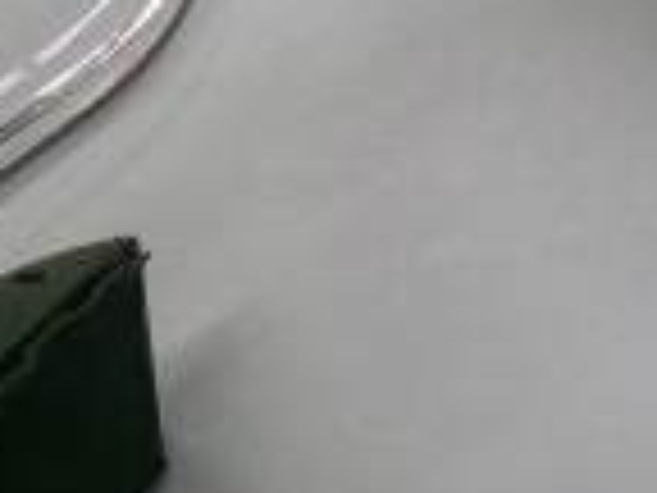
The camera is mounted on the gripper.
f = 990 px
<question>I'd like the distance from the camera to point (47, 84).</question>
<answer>12.9 centimeters</answer>
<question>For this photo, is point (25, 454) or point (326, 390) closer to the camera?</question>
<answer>Point (25, 454)</answer>
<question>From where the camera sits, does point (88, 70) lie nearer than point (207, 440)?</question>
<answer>No</answer>
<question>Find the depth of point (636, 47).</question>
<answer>12.0 centimeters</answer>
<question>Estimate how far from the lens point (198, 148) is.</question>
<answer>12.2 centimeters</answer>
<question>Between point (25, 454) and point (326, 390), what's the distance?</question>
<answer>4.0 centimeters</answer>
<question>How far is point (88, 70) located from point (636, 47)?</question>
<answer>6.9 centimeters</answer>
